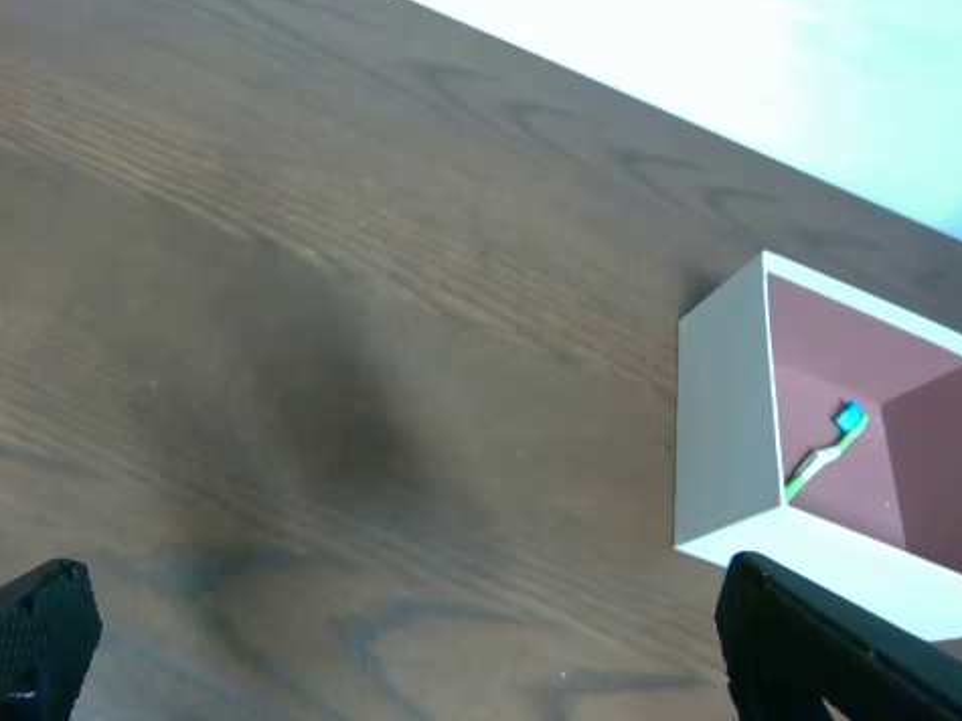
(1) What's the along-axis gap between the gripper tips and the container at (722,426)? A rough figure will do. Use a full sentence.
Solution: The fingertips would come level with the container at (722,426) after a forward move of 11 in.
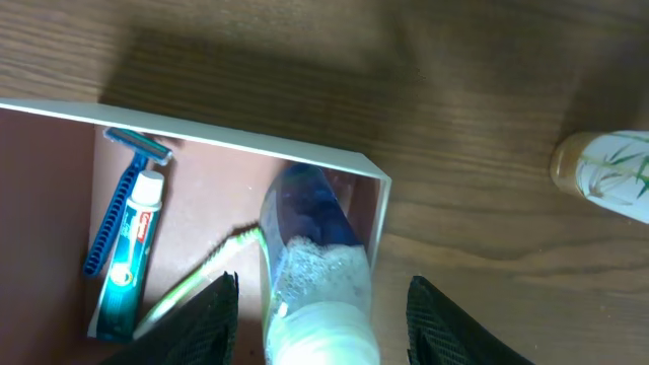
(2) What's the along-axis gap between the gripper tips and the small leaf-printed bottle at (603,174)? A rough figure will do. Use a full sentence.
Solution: The fingertips would come level with the small leaf-printed bottle at (603,174) after a forward move of 4 in.
